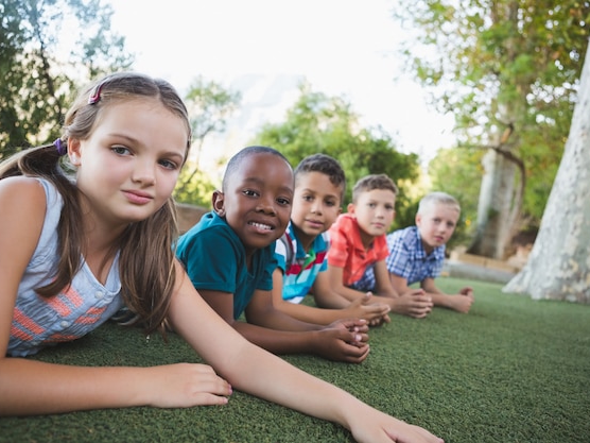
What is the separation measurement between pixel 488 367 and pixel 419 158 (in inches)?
326

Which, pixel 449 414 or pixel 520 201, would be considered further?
pixel 520 201

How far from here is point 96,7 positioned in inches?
158

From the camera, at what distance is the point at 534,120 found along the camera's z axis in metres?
12.3

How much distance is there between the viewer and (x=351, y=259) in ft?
13.9

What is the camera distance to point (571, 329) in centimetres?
392

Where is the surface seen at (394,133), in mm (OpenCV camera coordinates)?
(1976, -1755, 9814)

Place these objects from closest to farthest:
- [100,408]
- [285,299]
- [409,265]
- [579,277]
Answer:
[100,408] → [285,299] → [409,265] → [579,277]

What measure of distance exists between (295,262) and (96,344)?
4.67 ft

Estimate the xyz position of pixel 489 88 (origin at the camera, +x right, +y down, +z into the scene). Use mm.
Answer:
(5322, -3626, 13492)

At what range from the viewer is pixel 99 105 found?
1499 mm

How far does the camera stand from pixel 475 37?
13.3m

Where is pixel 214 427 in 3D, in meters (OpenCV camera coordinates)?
(-0.21, 0.54, 1.29)

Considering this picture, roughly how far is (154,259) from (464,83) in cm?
1259

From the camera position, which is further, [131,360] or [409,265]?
[409,265]

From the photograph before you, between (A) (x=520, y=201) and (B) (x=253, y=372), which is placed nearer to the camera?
(B) (x=253, y=372)

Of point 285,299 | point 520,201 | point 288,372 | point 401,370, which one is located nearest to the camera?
point 288,372

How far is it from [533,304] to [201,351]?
16.3ft

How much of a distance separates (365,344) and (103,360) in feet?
3.41

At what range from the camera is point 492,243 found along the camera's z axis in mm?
13085

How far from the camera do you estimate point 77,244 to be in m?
1.48

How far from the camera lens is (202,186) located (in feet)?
22.4

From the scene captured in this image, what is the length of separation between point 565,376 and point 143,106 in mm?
2256
